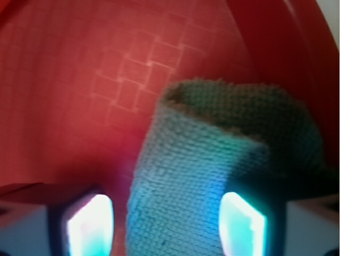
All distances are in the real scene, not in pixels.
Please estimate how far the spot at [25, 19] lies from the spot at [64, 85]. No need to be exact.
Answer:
42 millimeters
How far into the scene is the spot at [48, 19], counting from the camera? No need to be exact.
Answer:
82 millimeters
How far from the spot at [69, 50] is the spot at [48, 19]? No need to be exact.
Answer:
20 millimeters
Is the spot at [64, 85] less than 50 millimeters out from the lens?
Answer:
no
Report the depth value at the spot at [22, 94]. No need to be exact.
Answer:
89 millimeters
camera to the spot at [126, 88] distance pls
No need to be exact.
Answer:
86 millimeters
